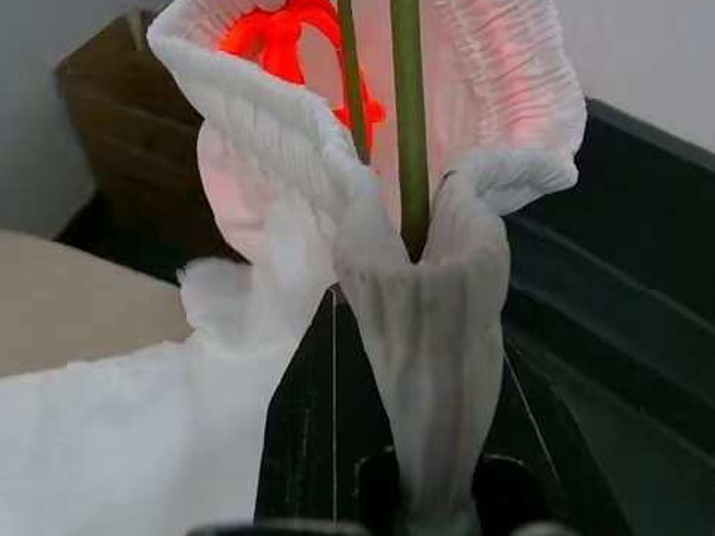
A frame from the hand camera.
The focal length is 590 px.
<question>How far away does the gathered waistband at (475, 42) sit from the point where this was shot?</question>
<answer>The depth is 4.9 inches.</answer>
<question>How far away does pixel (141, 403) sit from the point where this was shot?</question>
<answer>The depth is 13.0 inches.</answer>
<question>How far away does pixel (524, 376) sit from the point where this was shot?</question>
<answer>The depth is 2.8 inches.</answer>
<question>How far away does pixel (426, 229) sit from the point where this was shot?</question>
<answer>The depth is 3.1 inches.</answer>
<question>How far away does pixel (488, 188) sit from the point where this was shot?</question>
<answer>The depth is 3.2 inches.</answer>
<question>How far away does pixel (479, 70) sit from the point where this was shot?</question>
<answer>The depth is 5.0 inches.</answer>
